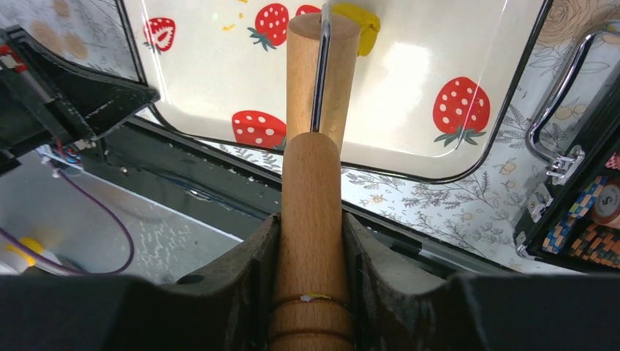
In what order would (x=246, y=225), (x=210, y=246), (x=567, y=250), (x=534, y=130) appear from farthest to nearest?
(x=210, y=246) > (x=246, y=225) > (x=567, y=250) > (x=534, y=130)

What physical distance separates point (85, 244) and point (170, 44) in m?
0.536

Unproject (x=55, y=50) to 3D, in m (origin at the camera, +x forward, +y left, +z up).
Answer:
(0.370, 0.305, 0.152)

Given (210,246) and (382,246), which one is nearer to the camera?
(382,246)

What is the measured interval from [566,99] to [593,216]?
0.101 meters

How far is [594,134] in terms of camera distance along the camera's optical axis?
0.749ft

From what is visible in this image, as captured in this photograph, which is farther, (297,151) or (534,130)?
(534,130)

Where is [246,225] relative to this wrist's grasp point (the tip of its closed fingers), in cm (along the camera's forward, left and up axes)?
(29.9, 9.4, -4.7)

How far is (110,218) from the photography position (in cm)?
55.2

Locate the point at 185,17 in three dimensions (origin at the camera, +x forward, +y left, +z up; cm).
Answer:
(29.8, 12.1, 15.4)

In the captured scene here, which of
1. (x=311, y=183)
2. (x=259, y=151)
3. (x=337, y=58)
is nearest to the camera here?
(x=311, y=183)

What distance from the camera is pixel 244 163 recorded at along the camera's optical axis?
0.386 metres

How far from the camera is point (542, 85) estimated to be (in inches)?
9.66

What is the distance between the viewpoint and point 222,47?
0.305 meters

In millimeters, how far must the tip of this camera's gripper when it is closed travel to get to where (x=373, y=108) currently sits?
180

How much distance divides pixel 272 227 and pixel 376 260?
49mm

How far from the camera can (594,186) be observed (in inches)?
9.52

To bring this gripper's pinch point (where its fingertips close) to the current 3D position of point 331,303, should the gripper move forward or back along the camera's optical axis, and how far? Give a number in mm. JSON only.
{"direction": "back", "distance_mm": 48}

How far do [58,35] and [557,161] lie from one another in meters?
0.517

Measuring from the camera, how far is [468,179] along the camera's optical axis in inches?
12.25

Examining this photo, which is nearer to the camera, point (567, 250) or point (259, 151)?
point (567, 250)

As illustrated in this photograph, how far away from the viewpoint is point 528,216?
0.957ft

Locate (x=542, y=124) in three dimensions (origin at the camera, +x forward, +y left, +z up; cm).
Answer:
(25.3, -18.6, 4.4)

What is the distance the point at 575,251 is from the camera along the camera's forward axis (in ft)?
0.914

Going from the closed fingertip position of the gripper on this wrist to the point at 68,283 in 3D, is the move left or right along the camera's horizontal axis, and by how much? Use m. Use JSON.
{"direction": "left", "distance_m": 0.026}

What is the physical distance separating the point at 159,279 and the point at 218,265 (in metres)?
0.644

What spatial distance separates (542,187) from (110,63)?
46.0 cm
